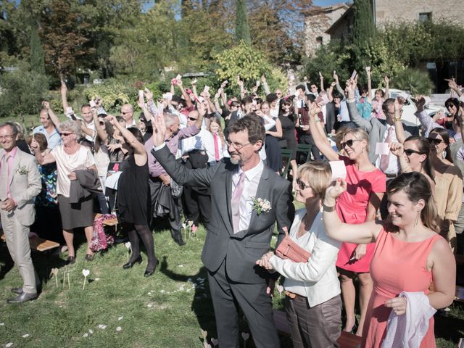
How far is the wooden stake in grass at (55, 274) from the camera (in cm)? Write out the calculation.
Endpoints: (56, 268), (56, 286)
Real size ≈ 26.5 cm
Apparent size = 286 − 268 = 18 px
Focal length ≈ 400 px
Distance = focal length × real size ÷ apparent size = 400 × 26.5 ÷ 18 = 588.9 cm
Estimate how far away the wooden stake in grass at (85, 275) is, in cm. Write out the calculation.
Endpoints: (84, 268), (84, 289)
Real size ≈ 29.0 cm
Apparent size = 289 − 268 = 21 px
Distance = focal length × real size ÷ apparent size = 400 × 29.0 ÷ 21 = 552.4 cm
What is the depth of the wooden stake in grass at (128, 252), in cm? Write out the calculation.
Endpoints: (126, 242), (129, 260)
Real size ≈ 28.6 cm
Apparent size = √((129 − 126)² + (260 − 242)²) = 18 px
Distance = focal length × real size ÷ apparent size = 400 × 28.6 ÷ 18 = 635.6 cm
